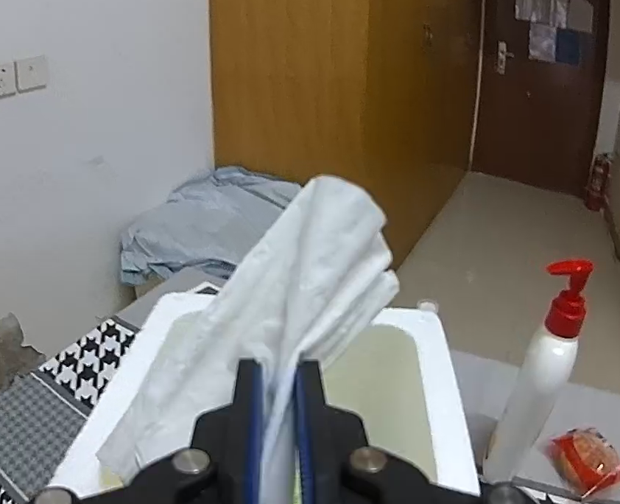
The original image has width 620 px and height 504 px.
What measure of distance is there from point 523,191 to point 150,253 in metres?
3.012

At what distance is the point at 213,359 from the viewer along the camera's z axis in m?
0.127

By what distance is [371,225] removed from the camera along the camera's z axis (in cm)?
13.2

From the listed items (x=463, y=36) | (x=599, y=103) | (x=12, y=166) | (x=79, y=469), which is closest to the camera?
(x=79, y=469)

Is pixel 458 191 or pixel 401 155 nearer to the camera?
pixel 401 155

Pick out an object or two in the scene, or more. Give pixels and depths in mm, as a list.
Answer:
- white cloth (314,262): 125 mm
- red snack packet (589,457): 312 mm
- foam box (445,404): 206 mm

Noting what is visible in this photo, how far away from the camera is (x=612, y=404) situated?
0.391m

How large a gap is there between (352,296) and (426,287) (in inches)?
77.24

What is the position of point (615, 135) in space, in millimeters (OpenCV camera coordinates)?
(2433, -917, 2892)

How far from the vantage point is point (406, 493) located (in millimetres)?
69

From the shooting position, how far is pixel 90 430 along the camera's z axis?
177 millimetres

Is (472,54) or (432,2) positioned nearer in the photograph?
(432,2)

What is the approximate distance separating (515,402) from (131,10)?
1.330 m

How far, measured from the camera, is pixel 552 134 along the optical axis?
10.422ft

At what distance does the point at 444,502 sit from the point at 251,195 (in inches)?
56.51

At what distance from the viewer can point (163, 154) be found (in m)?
1.403

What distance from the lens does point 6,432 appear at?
338mm

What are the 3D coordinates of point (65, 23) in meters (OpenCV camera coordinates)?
(-0.621, -0.600, 0.936)
